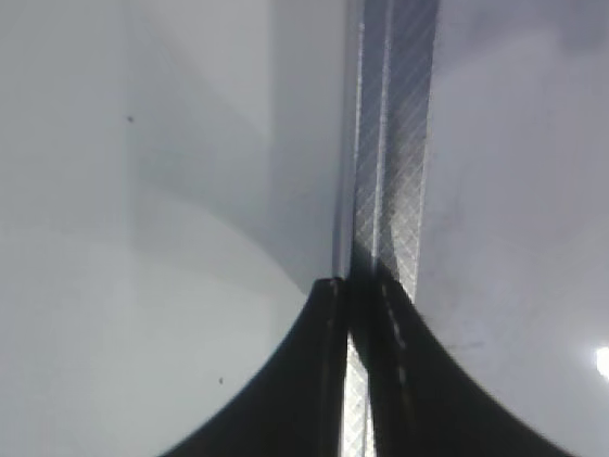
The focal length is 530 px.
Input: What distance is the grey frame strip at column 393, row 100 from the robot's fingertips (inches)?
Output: About 2.1in from the grey frame strip at column 393, row 100.
